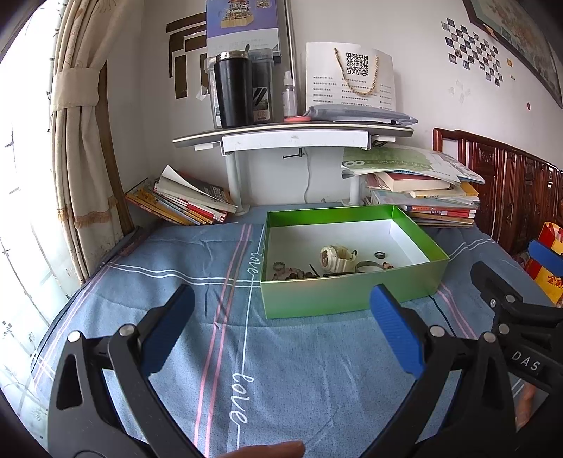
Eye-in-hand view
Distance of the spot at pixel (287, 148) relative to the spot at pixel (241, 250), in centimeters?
33.7 cm
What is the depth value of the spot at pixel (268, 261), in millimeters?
390 mm
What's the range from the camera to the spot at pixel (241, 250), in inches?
17.4 in
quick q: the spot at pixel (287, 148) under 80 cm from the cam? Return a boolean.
True
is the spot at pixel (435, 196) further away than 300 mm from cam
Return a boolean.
True
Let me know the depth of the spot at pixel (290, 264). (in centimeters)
38.3 cm
